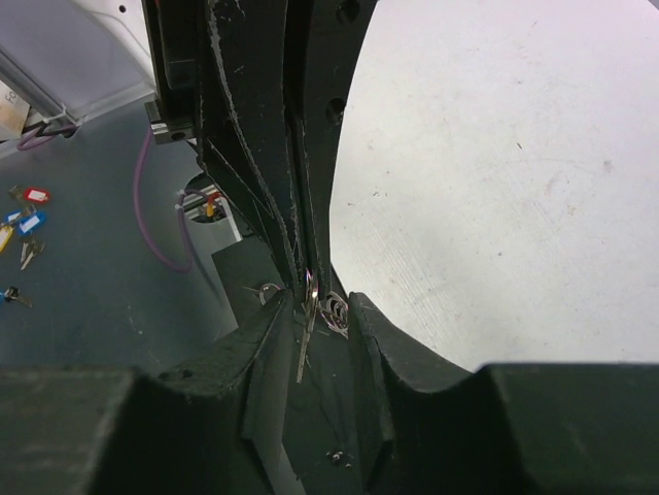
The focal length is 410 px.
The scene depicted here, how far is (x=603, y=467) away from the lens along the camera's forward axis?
2.9 centimetres

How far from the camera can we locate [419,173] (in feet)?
2.078

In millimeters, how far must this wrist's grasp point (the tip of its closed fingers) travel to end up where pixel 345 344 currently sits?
425

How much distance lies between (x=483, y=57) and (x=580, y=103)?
0.176 m

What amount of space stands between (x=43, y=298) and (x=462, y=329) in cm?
63.1

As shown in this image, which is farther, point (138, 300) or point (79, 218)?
point (79, 218)

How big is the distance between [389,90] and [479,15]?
0.230 meters

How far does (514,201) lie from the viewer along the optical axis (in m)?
0.602

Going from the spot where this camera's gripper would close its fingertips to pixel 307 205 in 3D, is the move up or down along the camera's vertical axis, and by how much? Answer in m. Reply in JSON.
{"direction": "up", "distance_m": 0.034}

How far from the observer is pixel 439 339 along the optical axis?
21.48 inches

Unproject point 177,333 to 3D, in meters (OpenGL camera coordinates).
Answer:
(-0.217, -0.127, -0.586)

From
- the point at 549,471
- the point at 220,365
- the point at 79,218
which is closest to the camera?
the point at 549,471

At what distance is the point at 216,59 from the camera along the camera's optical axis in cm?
11.3

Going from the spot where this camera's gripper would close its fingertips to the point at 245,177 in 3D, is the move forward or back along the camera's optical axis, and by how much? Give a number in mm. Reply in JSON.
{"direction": "forward", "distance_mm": 22}

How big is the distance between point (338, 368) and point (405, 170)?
316mm

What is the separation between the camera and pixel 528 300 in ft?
1.807

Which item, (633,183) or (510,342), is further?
(633,183)

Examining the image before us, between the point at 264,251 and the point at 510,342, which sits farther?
the point at 264,251

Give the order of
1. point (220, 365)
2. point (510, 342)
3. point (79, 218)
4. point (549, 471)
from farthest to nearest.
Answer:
point (79, 218), point (510, 342), point (220, 365), point (549, 471)

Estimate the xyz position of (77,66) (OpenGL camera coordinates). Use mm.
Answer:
(-421, 303, -676)

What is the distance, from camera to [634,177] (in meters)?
0.595

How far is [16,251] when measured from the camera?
658 millimetres

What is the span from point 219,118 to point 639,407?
15.4 centimetres

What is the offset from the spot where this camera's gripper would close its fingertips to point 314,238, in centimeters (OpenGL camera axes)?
(-0.2, 2.2, -1.4)

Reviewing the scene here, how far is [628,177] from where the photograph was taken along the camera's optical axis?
1.955ft

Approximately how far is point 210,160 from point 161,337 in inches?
18.95

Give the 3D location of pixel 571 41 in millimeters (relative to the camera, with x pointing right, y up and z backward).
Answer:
(421, 351, -690)
